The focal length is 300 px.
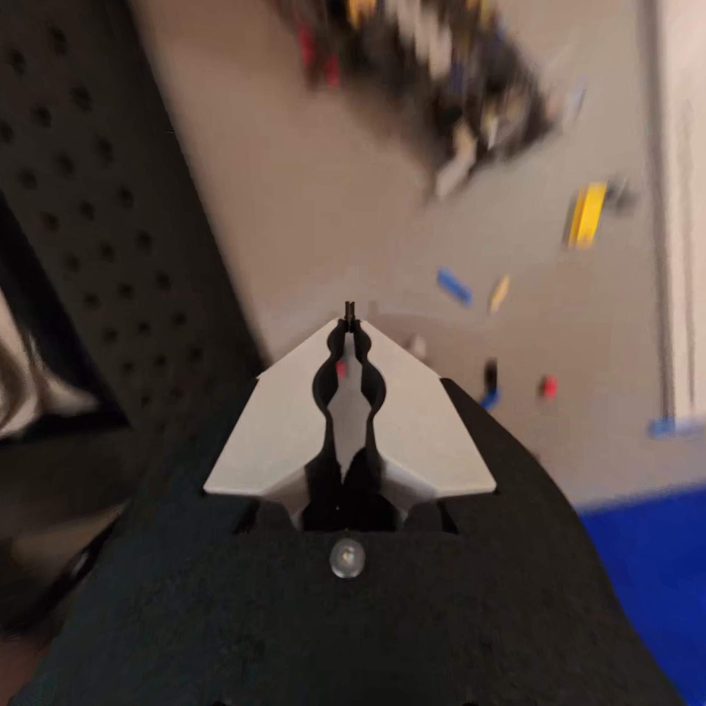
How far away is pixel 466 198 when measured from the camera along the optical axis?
0.499ft

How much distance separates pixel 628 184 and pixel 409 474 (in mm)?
178

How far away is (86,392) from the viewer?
0.307 meters

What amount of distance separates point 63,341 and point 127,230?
0.191 m

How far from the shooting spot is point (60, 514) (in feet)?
0.943

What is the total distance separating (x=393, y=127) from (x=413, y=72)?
0.070 feet

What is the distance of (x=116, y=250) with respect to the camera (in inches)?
6.17

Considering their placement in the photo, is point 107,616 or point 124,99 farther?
point 124,99

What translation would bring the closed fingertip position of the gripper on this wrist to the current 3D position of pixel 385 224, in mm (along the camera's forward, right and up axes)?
(8, 18, 54)

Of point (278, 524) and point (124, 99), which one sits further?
point (124, 99)

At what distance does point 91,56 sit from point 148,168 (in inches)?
1.82

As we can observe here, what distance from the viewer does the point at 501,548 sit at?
0.054m

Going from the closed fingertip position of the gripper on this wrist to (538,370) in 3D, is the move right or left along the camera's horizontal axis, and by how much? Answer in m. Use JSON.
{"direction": "right", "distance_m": 0.112}

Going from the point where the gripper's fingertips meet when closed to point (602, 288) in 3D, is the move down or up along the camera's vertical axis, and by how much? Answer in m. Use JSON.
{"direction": "up", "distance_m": 0.020}

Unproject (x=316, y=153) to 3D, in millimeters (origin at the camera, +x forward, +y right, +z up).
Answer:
(152, -19, 103)

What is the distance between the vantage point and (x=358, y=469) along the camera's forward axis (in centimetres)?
21.3

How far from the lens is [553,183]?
0.480ft

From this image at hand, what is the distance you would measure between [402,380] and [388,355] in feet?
0.048

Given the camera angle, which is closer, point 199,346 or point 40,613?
point 199,346

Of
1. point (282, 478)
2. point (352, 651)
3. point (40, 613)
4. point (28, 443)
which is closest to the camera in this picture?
point (352, 651)

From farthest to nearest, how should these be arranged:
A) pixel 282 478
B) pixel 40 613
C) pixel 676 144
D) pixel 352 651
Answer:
pixel 40 613 > pixel 676 144 > pixel 282 478 > pixel 352 651

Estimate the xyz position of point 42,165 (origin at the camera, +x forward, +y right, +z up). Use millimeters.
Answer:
(147, -154, 93)

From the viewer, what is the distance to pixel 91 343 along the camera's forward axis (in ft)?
0.582

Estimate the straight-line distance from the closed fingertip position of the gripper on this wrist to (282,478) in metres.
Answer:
0.098

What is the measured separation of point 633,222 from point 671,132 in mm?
37

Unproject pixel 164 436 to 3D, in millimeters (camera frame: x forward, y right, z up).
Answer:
(196, -125, -55)

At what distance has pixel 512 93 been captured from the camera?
11.9cm
